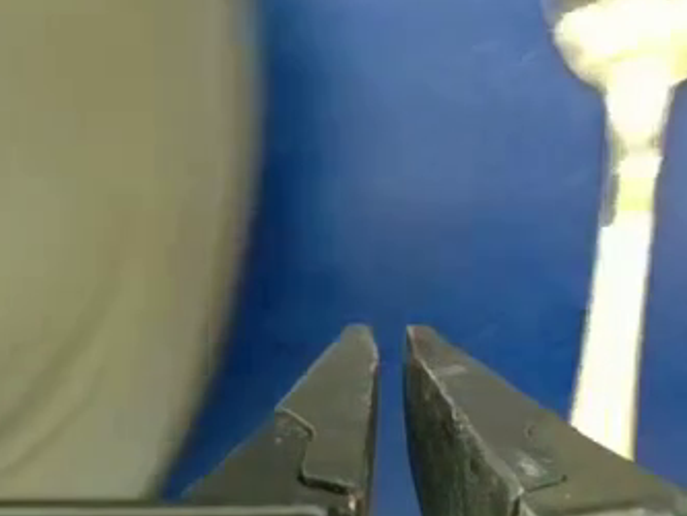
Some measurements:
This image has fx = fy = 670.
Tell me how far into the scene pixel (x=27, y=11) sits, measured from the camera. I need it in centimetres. About 16.8 centimetres.
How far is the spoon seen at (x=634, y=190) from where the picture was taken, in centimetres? 13.4 centimetres from the camera.
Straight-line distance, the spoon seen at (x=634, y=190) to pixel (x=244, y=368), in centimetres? Around 9.3 centimetres.
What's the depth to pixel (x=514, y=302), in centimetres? Pixel (x=514, y=302) sits about 14.1 centimetres away.
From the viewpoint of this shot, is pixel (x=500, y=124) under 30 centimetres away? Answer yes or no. yes
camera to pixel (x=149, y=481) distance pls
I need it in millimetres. 164 millimetres or so.
